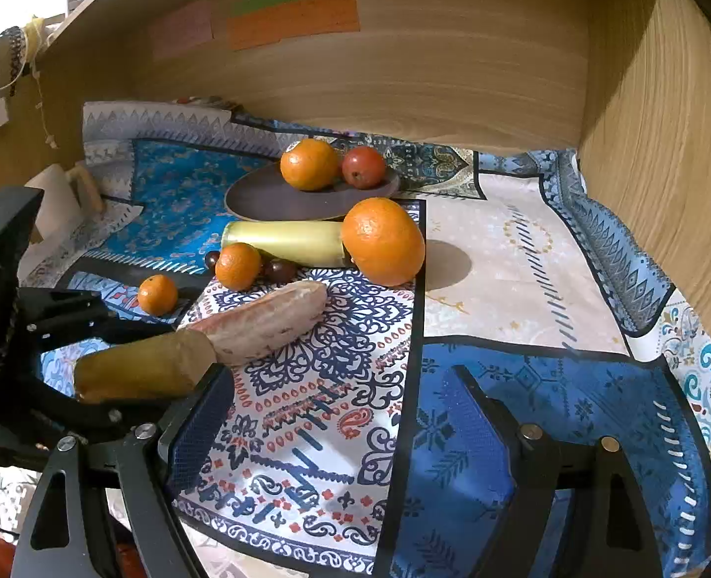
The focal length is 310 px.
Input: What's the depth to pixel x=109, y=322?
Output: I'd estimate 0.145 m.
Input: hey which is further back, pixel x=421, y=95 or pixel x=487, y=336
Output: I think pixel x=421, y=95.
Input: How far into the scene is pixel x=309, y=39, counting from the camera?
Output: 0.319 m from the camera.
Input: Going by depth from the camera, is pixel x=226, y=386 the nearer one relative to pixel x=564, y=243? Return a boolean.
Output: true
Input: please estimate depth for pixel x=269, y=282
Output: It's 0.232 m away.
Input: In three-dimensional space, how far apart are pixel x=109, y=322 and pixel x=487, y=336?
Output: It comes to 0.235 m.
